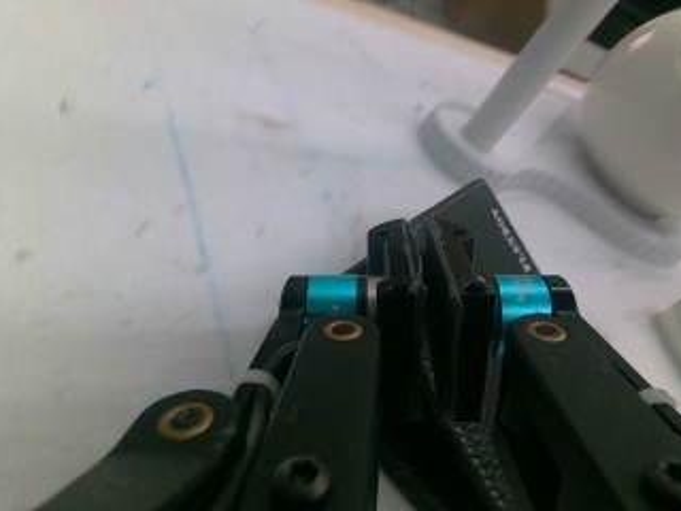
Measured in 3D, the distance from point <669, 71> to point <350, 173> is 18.7 centimeters.
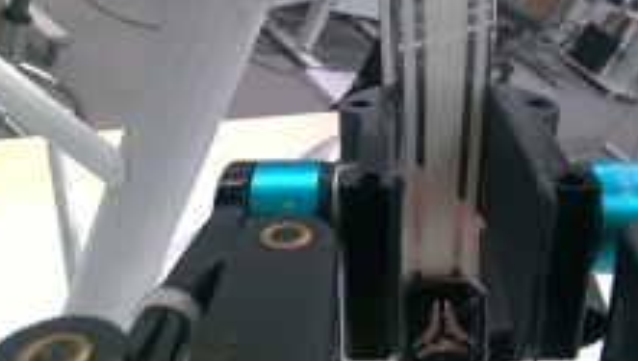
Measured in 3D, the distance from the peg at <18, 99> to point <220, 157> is 32.8 centimeters.
